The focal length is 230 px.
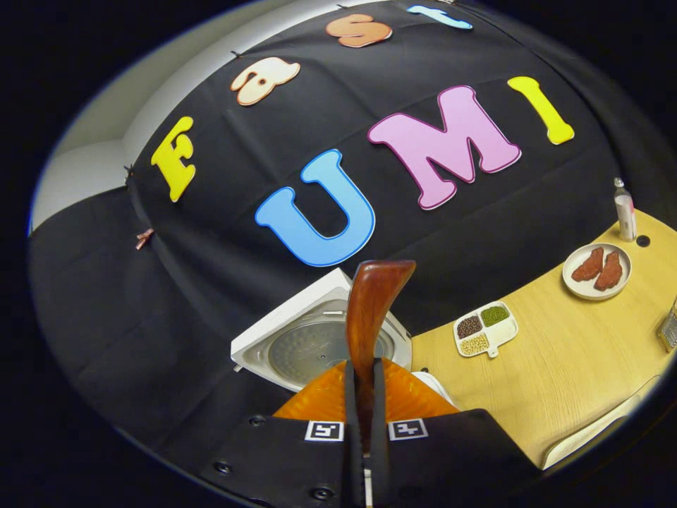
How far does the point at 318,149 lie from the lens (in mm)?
571

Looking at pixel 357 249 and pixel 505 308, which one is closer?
pixel 505 308

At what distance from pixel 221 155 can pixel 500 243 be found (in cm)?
92.2

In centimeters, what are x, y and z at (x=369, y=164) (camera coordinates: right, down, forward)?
(7.7, -27.2, 56.0)

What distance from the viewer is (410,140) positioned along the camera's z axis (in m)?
0.51

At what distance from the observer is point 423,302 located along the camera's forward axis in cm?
67.1

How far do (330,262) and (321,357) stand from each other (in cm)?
39.4

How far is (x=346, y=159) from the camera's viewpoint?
0.57 meters

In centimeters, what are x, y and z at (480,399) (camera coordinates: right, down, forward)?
(29.1, 35.4, 31.3)

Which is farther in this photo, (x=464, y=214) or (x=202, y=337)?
(x=202, y=337)

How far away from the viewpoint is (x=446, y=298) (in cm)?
64.9

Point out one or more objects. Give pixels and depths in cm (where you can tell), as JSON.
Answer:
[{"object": "cooker lid", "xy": [312, 346], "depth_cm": 29.8}, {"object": "wire chopstick holder", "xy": [675, 317]}, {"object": "small bottle", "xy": [625, 209]}, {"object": "spoon", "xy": [371, 303], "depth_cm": 10.5}]

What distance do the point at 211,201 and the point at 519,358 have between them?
3.249ft

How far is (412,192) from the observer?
56.0cm

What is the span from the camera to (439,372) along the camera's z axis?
472mm

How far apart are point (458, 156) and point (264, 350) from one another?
64.7 cm

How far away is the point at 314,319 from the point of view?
0.27m
